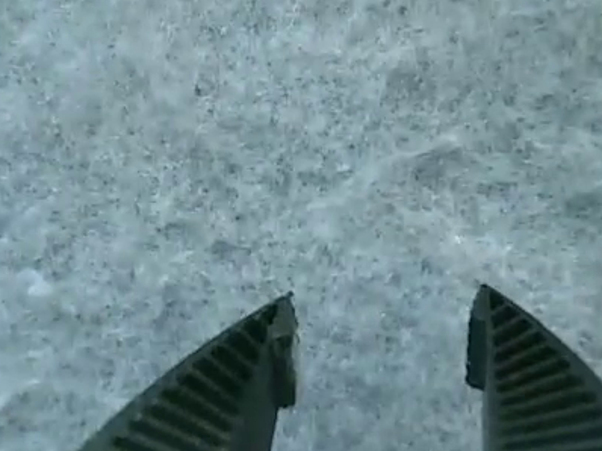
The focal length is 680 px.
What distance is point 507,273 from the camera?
13.1 centimetres

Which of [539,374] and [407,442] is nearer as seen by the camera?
[539,374]

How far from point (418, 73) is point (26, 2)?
9.1cm

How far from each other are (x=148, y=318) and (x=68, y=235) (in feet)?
0.09

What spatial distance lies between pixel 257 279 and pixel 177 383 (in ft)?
0.14

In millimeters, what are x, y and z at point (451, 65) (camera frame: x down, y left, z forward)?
(-32, -30, 137)

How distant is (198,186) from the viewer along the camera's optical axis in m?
0.15

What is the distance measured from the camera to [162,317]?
145mm

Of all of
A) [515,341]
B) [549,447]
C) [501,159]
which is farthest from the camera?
[501,159]

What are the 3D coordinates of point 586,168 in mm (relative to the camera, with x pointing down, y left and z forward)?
(-11, -55, 130)

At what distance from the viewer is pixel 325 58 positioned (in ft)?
0.47

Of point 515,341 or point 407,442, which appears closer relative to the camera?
point 515,341

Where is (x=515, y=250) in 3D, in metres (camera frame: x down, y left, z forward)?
(0.005, -0.042, 0.131)

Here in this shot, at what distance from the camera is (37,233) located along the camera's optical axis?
153mm

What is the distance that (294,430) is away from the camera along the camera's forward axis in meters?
0.14

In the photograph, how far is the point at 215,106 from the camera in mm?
146

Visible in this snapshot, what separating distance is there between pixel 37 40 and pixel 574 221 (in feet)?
0.40

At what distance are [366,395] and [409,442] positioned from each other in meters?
0.01

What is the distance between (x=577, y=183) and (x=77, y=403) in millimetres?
112

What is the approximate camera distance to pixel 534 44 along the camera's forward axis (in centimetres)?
13.3

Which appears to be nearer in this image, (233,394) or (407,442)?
(233,394)

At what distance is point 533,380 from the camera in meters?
0.10

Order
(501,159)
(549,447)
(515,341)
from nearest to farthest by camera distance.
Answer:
(549,447) → (515,341) → (501,159)
